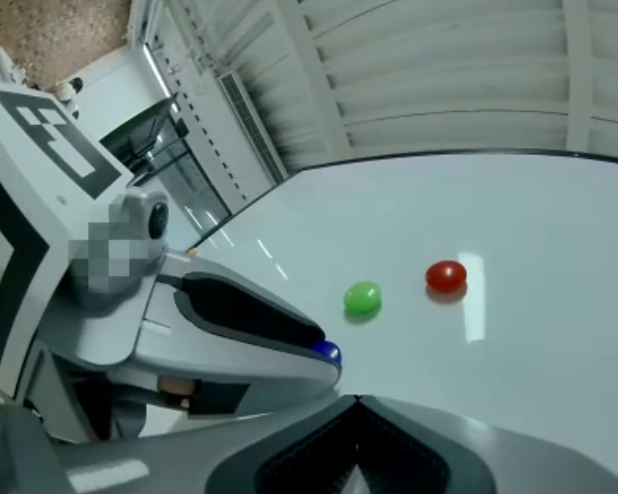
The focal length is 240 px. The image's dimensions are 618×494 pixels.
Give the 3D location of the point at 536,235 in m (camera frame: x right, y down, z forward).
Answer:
(0.176, -0.016, 0.138)

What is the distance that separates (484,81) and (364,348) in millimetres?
1528

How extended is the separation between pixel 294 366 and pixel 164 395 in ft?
0.187

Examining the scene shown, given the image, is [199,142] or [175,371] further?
[199,142]

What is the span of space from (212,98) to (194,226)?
2.620m

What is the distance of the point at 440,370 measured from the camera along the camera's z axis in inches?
4.21

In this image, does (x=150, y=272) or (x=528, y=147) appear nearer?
(x=150, y=272)

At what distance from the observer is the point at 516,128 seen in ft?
3.148

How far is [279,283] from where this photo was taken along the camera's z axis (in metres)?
0.255

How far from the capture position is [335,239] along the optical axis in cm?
27.5

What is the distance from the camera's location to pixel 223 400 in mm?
87

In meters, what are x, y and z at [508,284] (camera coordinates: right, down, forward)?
(0.131, 0.021, 0.123)

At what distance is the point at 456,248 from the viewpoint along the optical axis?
171mm

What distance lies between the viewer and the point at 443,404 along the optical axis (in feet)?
0.313

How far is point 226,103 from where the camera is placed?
2.315 meters

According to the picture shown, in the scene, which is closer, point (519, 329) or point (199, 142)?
point (519, 329)

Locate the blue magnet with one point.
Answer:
(330, 354)

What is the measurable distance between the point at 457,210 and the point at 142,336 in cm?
25.3
